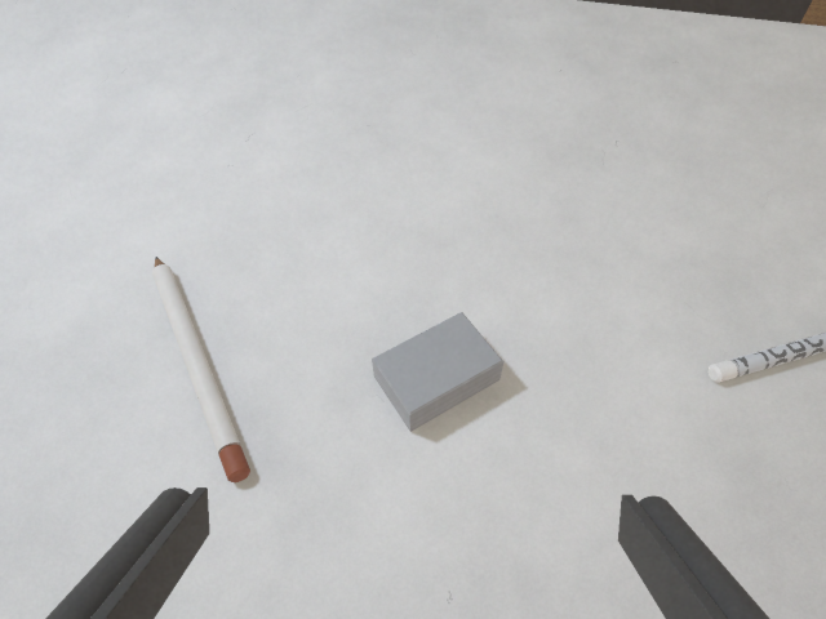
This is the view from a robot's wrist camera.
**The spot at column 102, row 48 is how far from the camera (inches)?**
14.9

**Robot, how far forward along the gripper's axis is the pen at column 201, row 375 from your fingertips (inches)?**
4.4

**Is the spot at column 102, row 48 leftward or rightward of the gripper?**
left

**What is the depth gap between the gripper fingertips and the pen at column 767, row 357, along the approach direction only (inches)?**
4.6

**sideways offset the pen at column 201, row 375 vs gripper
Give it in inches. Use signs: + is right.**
-3.3

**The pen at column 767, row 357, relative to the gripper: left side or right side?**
right

